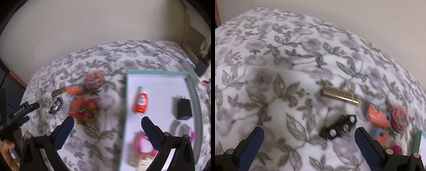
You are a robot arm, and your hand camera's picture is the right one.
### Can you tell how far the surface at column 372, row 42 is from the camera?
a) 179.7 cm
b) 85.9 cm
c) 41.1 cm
c

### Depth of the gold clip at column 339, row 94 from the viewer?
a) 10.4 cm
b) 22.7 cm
b

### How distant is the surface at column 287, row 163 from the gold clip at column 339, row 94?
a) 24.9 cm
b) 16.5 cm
b

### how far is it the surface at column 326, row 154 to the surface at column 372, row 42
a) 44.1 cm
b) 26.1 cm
a

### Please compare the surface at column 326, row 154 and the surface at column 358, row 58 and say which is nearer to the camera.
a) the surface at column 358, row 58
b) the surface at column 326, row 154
b

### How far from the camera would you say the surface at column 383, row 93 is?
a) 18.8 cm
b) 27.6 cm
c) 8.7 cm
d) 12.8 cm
b

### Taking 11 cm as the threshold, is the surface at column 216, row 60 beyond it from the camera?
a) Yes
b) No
a

